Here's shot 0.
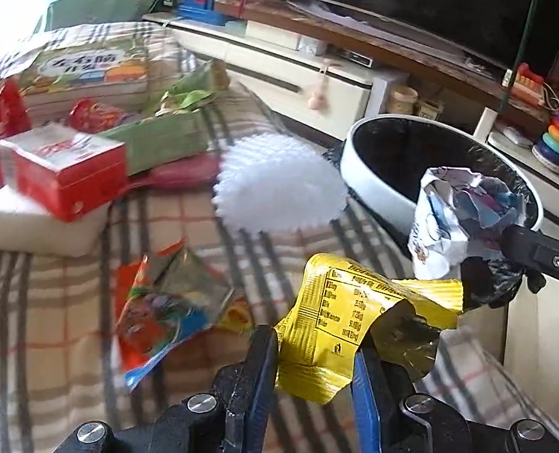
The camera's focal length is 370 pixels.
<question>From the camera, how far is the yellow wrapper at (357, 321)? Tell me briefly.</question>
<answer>I'd estimate 10.2 cm.</answer>
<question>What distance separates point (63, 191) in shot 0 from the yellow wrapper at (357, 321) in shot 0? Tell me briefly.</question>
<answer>Just about 15.2 cm.</answer>
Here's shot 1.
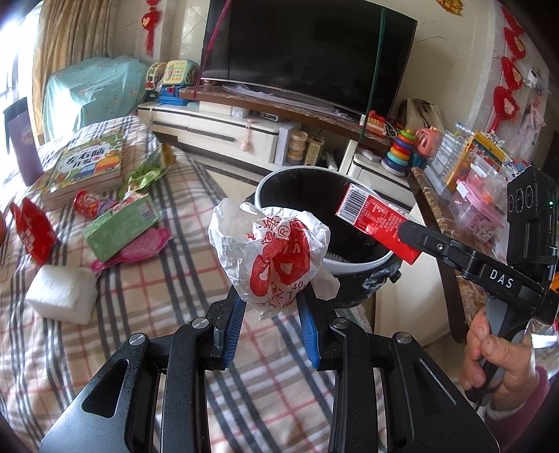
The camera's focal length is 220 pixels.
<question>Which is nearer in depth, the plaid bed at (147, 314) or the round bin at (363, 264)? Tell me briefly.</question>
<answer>It looks like the plaid bed is nearer.</answer>
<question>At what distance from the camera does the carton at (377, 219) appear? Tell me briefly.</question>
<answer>Close to 16.6 cm.</answer>
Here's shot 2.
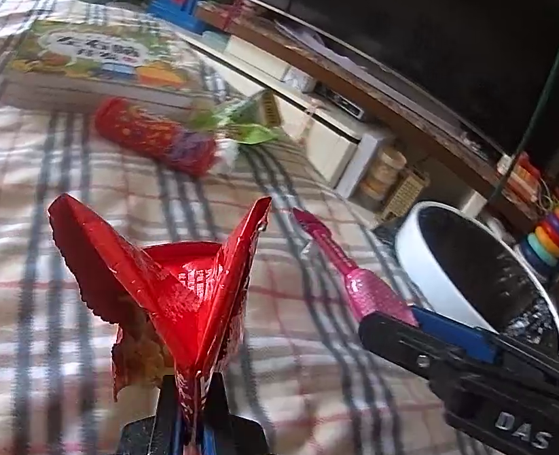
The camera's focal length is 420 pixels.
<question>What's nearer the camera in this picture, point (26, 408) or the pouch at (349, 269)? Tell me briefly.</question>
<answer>Going with point (26, 408).</answer>
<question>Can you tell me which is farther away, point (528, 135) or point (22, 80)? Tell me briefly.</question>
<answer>It's point (528, 135).</answer>
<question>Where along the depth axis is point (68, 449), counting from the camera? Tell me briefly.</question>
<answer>I'd estimate 11.8 cm.</answer>
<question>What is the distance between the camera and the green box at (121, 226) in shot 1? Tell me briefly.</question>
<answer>About 17.9 cm from the camera.</answer>
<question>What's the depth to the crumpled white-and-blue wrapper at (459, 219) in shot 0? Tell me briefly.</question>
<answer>Looks like 16.4 cm.</answer>
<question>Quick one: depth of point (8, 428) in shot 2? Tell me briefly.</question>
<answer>11.1 cm from the camera.</answer>
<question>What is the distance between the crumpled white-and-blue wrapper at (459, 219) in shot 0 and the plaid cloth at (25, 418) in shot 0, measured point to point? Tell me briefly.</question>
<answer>Around 23.1 cm, point to point.</answer>
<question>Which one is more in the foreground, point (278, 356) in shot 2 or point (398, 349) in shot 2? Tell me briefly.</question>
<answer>Point (398, 349) in shot 2 is closer to the camera.</answer>
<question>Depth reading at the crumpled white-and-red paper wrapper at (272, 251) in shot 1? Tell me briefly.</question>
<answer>About 8.5 cm.</answer>
